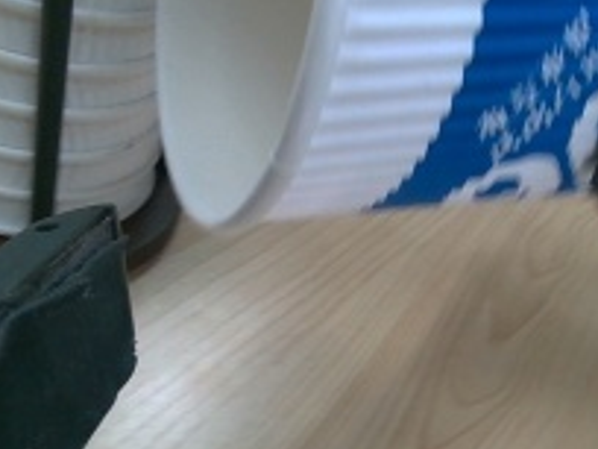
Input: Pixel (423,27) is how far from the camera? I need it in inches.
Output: 3.1
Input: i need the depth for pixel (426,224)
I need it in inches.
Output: 11.8
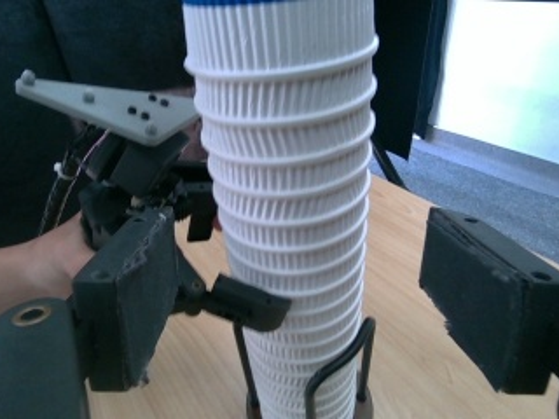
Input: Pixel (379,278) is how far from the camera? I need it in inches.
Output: 17.5
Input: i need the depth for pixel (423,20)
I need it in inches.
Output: 52.0
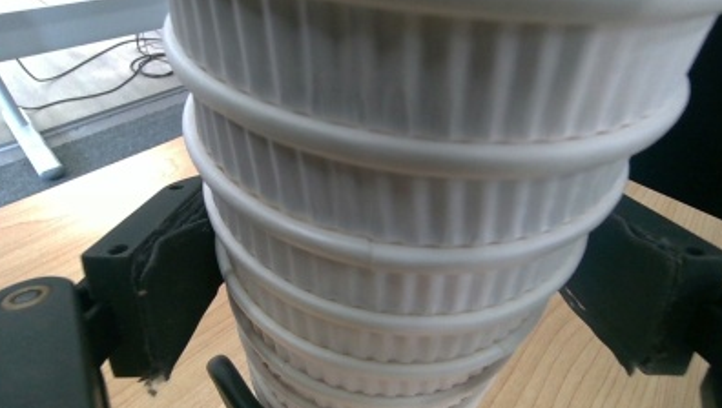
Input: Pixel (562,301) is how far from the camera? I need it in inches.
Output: 11.7
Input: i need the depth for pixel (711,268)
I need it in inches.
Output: 2.5
